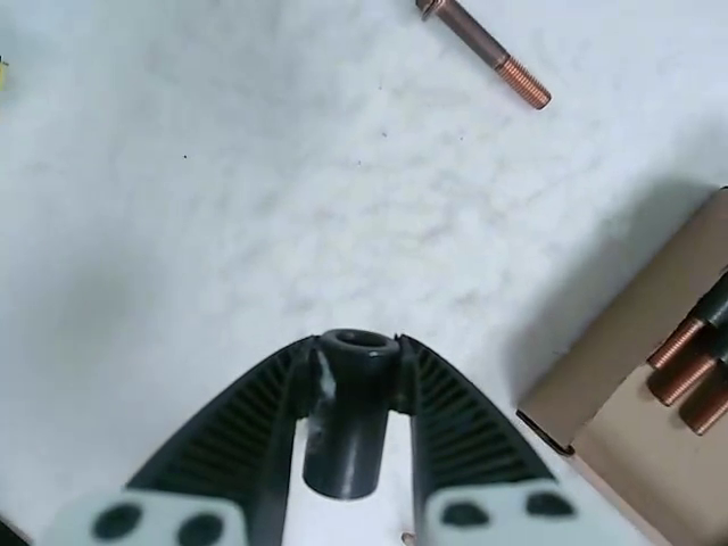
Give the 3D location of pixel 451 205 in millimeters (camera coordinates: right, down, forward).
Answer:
(35, -31, 233)

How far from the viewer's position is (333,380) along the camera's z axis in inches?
4.71

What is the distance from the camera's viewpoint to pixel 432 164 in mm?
231

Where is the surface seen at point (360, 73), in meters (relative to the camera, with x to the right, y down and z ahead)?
(-0.006, -0.088, 0.225)

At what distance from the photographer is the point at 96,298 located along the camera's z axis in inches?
8.95

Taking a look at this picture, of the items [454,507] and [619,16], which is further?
[619,16]

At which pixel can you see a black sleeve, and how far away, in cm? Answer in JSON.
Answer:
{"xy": [346, 427], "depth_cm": 12.0}

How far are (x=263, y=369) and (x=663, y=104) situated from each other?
0.219 m

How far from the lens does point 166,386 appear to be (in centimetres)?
23.2

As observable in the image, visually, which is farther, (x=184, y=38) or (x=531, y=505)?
(x=184, y=38)

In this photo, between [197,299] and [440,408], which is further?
[197,299]

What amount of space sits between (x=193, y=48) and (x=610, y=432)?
25.7cm

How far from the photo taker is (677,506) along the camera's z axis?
250 millimetres

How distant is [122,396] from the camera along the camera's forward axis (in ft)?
0.759

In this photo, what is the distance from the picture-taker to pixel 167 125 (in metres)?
0.223

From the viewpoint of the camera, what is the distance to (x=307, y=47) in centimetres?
22.3

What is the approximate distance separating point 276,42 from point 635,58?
0.159 m

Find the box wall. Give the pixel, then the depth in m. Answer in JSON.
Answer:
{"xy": [603, 353], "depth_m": 0.227}

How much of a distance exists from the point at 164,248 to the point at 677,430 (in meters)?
0.254

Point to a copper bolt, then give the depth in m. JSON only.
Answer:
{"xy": [484, 52], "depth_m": 0.219}
